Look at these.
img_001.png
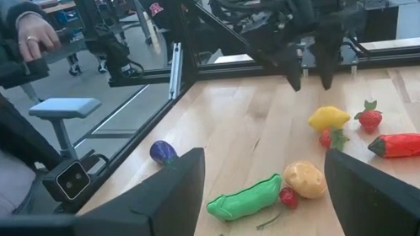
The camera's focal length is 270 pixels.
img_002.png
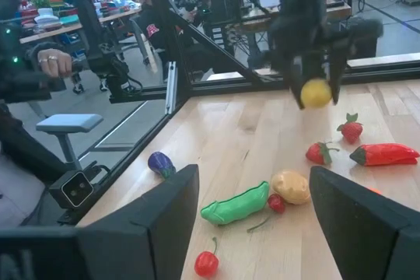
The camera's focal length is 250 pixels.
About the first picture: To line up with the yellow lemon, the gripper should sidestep right.
